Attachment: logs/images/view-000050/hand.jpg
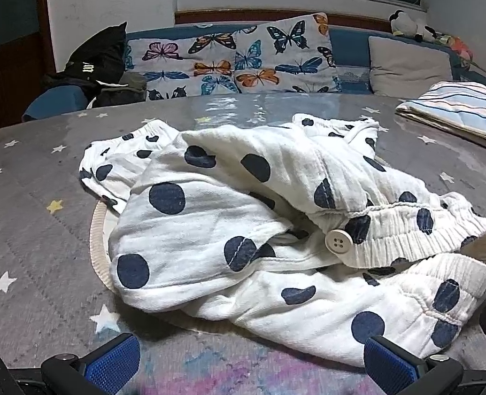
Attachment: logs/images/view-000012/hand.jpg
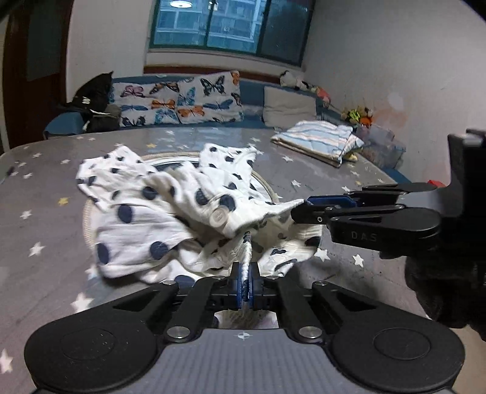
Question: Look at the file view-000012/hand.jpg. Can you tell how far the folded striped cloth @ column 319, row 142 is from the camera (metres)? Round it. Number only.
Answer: 0.58

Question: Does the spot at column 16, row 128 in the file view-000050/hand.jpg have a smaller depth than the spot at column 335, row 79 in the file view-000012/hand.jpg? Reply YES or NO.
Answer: YES

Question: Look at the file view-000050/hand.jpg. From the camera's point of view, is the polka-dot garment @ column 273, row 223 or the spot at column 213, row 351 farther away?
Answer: polka-dot garment @ column 273, row 223

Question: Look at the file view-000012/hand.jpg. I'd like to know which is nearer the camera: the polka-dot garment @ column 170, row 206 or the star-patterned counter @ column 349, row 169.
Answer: polka-dot garment

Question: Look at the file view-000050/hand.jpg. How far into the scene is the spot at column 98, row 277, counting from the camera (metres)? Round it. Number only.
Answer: 0.22

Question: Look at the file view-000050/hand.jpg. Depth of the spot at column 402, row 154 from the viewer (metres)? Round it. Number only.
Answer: 0.40

